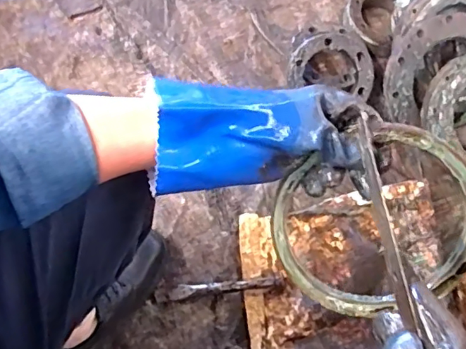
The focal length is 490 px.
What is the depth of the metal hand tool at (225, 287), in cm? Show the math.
Edge pixels: (154, 296), (281, 278)
Actual span across the line of sight ~ 21.3 cm
Span in pixels = sqrt((281 - 154)**2 + (296 - 278)**2) = 128 px
Depth = focal length * actual span / span in pixels = 490 * 21.3 / 128 = 81.5 cm
